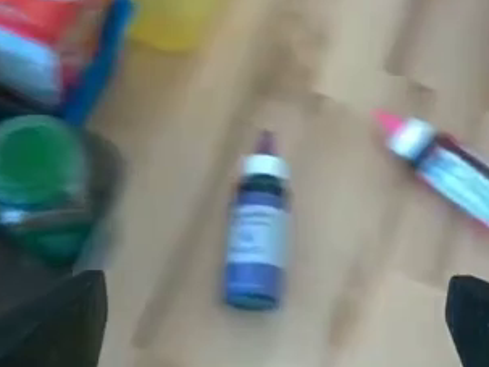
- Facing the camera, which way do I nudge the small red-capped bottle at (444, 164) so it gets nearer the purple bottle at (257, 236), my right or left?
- Right
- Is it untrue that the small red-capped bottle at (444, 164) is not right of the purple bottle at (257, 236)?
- Yes
